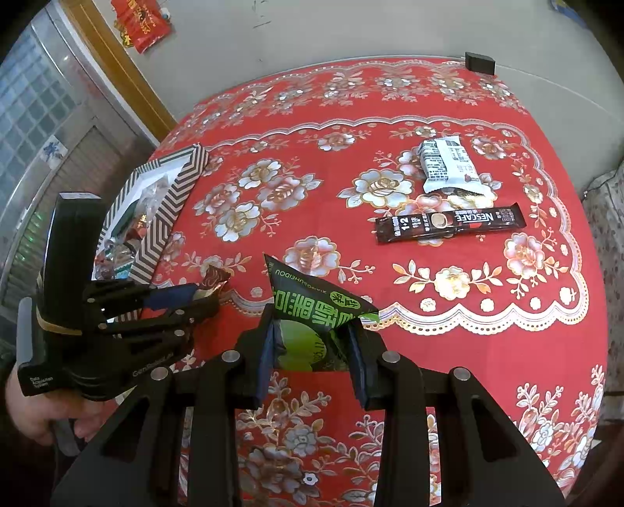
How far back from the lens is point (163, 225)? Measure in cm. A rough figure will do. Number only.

28

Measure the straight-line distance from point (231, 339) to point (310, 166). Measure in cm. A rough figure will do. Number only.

21

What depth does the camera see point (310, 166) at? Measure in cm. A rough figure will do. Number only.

27

